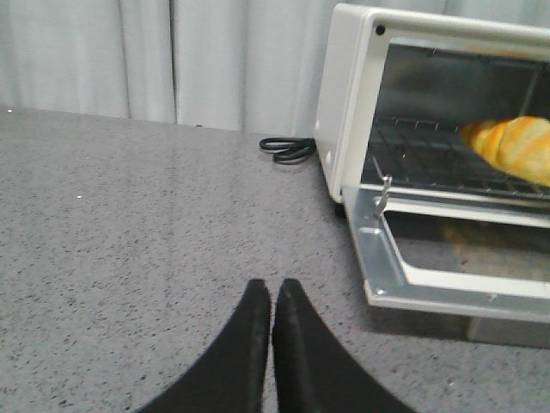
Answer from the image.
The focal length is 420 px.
Question: The bread: how far in front of the fingers, along the direction the hand points (cm)? Answer in JSON.
Answer: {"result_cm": 27.1}

Question: How much do the fingers need to go left or right to get in line with the bread (cm)? Answer in JSON. Positive means right.
Answer: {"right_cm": 21.7}

